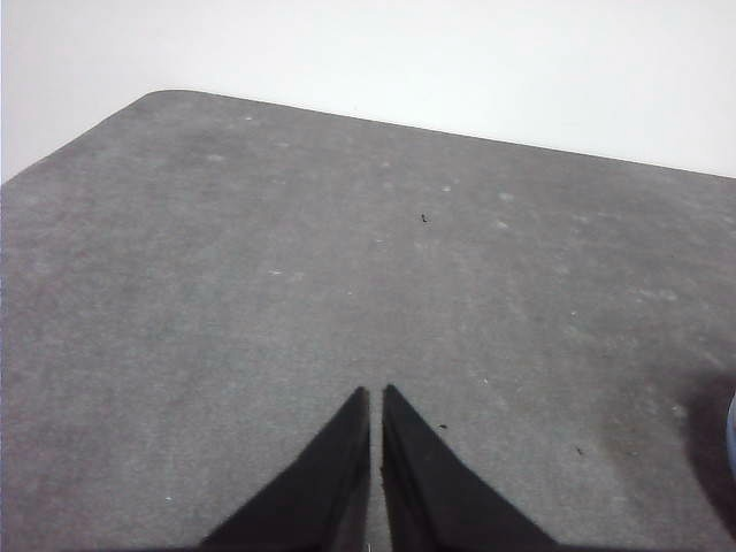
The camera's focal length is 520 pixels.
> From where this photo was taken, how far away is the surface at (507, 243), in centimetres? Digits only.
47.2
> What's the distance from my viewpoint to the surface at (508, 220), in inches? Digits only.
20.3
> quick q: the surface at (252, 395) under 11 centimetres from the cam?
no
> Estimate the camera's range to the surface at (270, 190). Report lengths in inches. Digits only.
19.1
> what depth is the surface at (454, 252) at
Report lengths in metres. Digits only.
0.442
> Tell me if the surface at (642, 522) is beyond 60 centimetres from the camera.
no
